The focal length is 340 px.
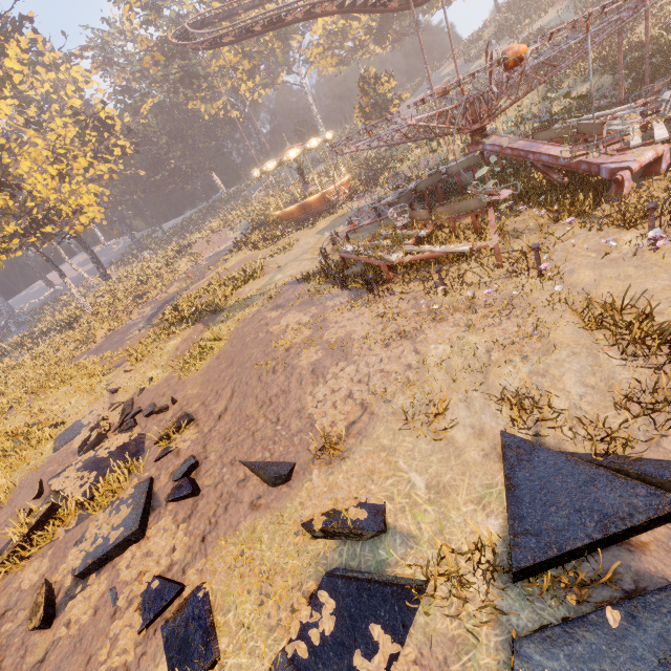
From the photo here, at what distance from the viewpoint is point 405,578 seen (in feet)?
12.8

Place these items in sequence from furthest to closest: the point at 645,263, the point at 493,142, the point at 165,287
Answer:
1. the point at 165,287
2. the point at 493,142
3. the point at 645,263

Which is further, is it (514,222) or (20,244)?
(20,244)

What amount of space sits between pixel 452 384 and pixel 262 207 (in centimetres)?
3930

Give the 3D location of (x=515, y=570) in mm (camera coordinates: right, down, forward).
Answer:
(1636, 2142, 3053)

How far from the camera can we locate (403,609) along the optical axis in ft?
12.0

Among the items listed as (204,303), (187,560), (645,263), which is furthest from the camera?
(204,303)

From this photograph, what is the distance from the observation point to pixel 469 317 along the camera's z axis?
693cm

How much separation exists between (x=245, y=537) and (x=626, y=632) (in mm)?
4608

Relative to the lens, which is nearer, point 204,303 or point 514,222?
point 514,222

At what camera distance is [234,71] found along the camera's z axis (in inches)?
2122

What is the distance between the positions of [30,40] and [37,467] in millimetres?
53098

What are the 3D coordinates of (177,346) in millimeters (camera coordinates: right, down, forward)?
(-6687, 467, 14219)

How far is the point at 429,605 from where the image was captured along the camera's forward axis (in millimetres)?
3553

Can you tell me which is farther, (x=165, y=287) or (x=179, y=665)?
(x=165, y=287)

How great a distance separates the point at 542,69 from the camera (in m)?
27.2

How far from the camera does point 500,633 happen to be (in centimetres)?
321

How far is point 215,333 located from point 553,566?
11709 millimetres

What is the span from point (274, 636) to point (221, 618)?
94 centimetres

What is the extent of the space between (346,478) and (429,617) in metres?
2.15

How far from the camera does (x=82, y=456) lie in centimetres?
945

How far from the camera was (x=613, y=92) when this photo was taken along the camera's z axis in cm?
1755

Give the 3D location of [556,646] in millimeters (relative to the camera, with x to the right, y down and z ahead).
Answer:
(1894, 2667, 2879)
